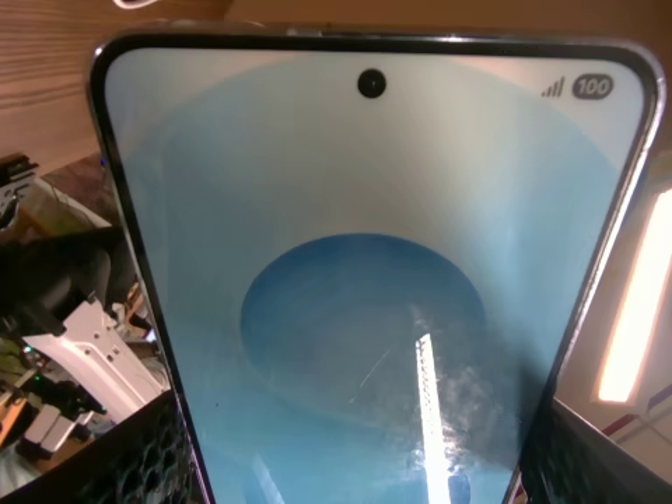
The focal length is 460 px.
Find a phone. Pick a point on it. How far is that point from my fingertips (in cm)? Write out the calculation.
Where the fingertips would meet: pixel (355, 414), depth: about 9.5 cm
Phone: pixel (375, 181), depth: about 6.1 cm
Forward = object depth - fingertip depth = 6.1 - 9.5 = -3.4 cm
Right of the fingertips: about 0.3 cm
Down from the fingertips: about -4.3 cm
Total distance = sqrt(forward^2 + right^2 + down^2) = sqrt((-3.4)^2 + 0.3^2 + (-4.3)^2) = 5.5 cm
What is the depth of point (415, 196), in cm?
6.2
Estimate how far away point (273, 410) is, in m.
0.084
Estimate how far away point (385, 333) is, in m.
0.074
